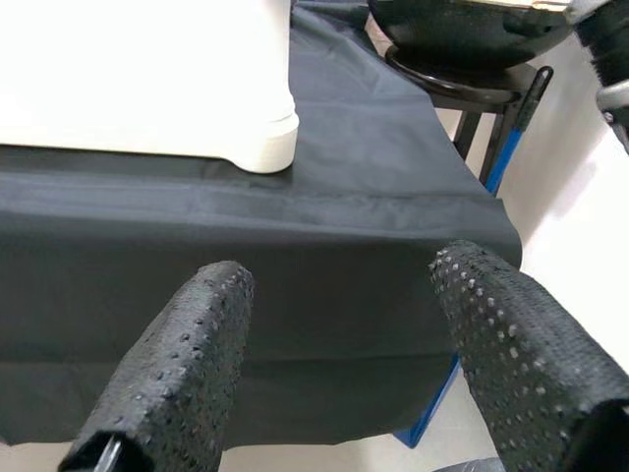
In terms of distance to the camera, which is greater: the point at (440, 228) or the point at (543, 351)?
point at (440, 228)
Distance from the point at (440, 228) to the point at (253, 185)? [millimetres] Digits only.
158
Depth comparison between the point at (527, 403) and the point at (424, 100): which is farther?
point at (424, 100)
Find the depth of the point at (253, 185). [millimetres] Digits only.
336
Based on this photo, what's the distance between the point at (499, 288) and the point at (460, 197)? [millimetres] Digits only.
288
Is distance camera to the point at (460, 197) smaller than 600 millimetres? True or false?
True.
